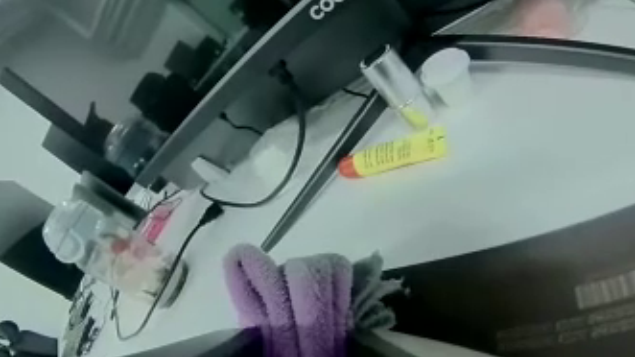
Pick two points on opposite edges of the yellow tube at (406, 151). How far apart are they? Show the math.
Real size ≈ 7.9 cm
Endpoints: (338, 169), (446, 141)
Size in pixels = √((446 − 338)² + (169 − 141)²) = 112 px
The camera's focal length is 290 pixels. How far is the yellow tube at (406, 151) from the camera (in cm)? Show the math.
Depth = focal length × real size / size in pixels = 290 × 7.9 / 112 = 20.5 cm
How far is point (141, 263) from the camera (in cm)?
32.5
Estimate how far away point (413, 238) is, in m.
0.152
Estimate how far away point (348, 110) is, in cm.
28.5
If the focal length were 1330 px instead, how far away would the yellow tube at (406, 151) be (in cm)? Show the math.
Depth = focal length × real size / size in pixels = 1330 × 7.9 / 112 = 93.8 cm
